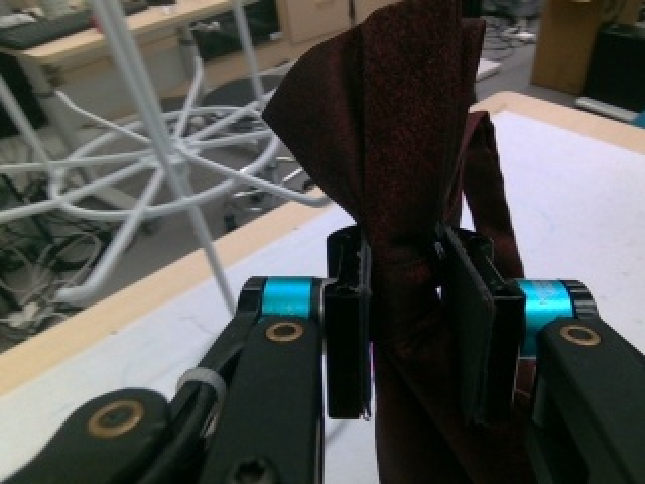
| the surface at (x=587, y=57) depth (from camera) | 79.4 inches |
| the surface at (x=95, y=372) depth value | 14.6 inches |
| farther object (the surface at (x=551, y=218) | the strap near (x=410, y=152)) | The surface at (x=551, y=218) |
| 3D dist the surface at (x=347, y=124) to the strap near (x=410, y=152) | 0.5 inches |
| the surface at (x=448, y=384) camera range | 3.4 inches |
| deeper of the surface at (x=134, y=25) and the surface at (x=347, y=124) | The surface at (x=134, y=25) |
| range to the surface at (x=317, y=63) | 3.1 inches |
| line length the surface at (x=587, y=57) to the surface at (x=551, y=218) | 82.0 inches |
